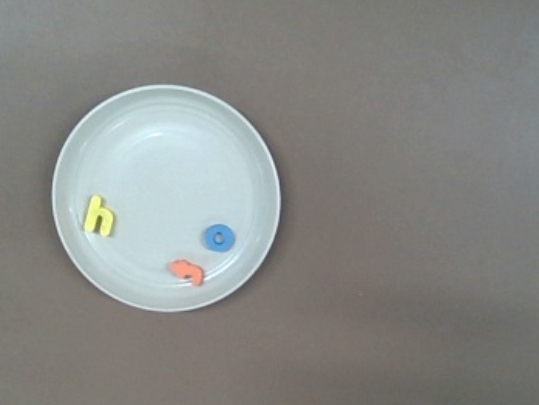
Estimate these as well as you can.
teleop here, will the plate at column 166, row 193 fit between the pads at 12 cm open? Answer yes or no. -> no
